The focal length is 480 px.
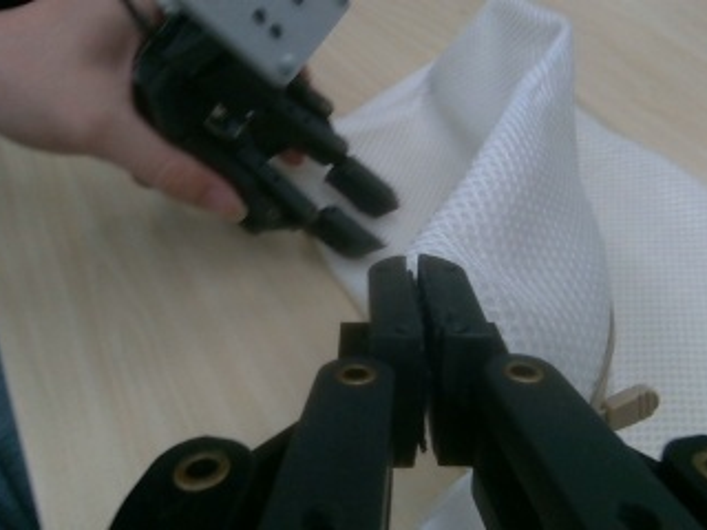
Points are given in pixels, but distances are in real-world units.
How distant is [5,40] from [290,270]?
0.530 feet

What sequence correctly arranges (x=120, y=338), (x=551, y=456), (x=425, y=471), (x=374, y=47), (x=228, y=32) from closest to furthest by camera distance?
(x=551, y=456) → (x=228, y=32) → (x=425, y=471) → (x=120, y=338) → (x=374, y=47)

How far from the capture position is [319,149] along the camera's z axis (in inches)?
9.92

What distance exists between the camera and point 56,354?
272mm

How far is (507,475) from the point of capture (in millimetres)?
66

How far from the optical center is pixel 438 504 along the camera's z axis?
0.200 meters

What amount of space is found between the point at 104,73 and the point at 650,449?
0.279m

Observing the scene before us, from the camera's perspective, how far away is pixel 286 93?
0.243 meters

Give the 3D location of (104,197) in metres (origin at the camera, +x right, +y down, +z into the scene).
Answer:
(-0.167, -0.045, 0.327)

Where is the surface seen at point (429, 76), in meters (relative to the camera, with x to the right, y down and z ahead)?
(0.053, -0.131, 0.331)

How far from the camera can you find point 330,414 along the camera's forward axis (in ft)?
0.204

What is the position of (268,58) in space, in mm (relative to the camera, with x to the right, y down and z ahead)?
(-32, -78, 181)

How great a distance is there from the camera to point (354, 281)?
0.266 metres

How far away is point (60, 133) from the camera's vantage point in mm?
198

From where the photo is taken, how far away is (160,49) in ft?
0.617

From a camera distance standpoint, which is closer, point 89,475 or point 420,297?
point 420,297

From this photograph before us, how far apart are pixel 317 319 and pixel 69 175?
21.9 centimetres

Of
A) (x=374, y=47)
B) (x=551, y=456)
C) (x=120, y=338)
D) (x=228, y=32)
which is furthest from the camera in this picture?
(x=374, y=47)

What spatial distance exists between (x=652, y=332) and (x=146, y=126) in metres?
0.251

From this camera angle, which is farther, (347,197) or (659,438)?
(347,197)

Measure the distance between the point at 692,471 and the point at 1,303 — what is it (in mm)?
348

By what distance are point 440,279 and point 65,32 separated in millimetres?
191

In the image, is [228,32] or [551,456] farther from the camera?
[228,32]
